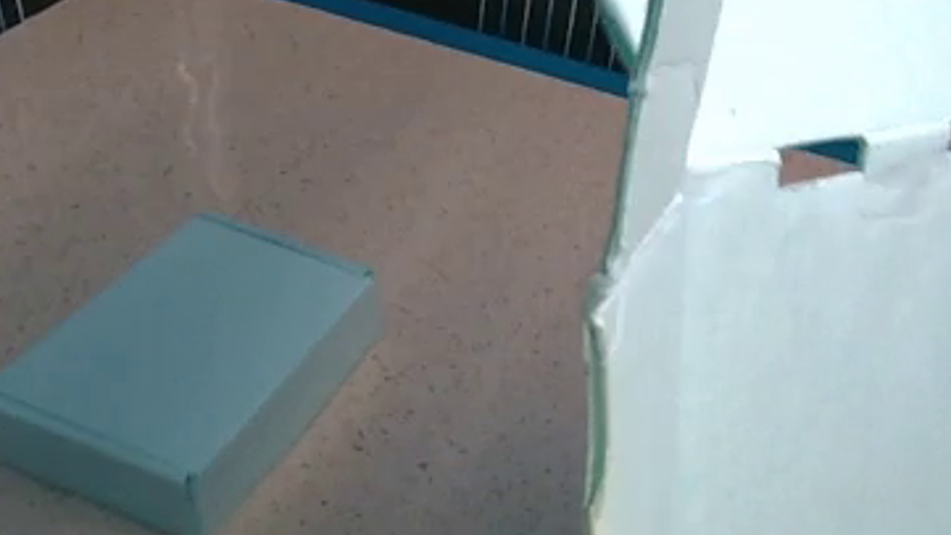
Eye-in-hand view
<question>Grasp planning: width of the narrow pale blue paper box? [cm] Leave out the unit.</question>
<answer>15.5</answer>
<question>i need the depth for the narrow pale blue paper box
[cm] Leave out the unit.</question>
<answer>43.3</answer>
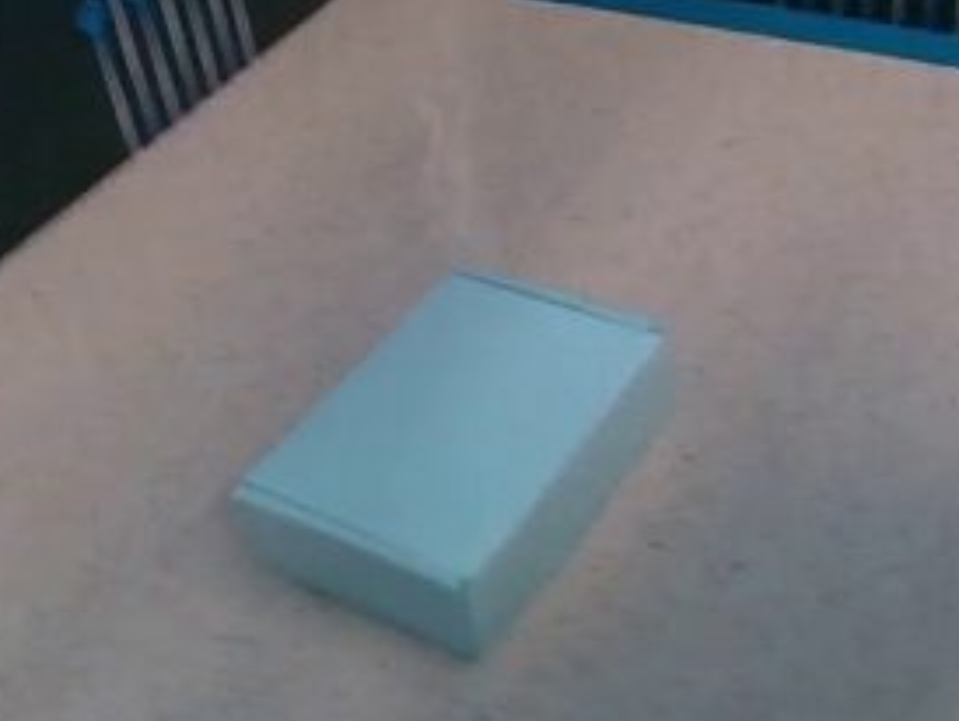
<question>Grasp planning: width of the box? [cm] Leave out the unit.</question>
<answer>11.1</answer>
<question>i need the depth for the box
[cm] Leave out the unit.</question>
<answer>49.3</answer>
